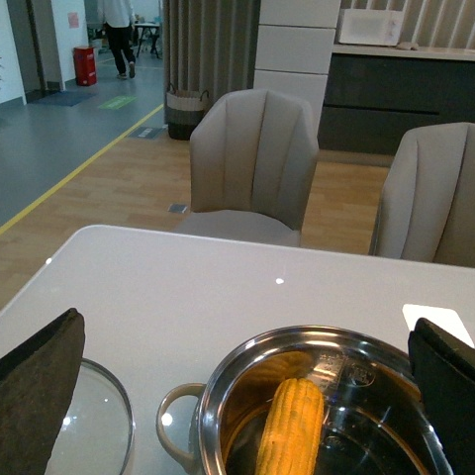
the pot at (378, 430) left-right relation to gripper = right
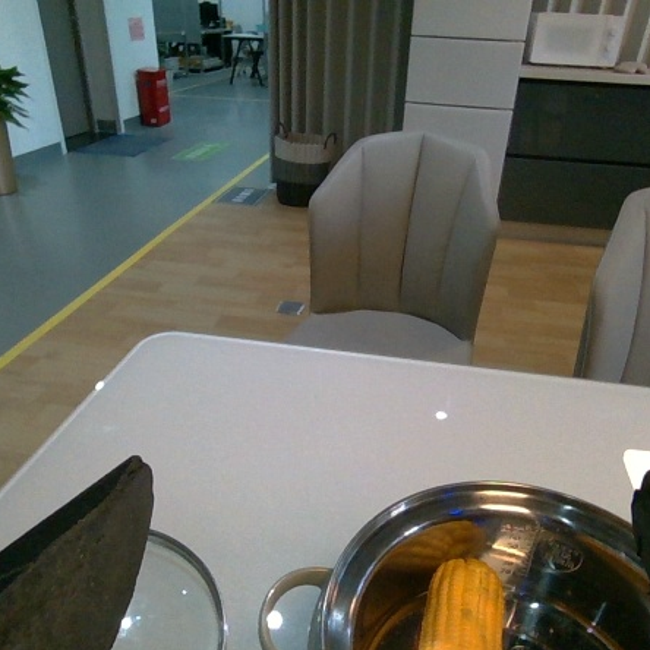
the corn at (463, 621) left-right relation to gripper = right
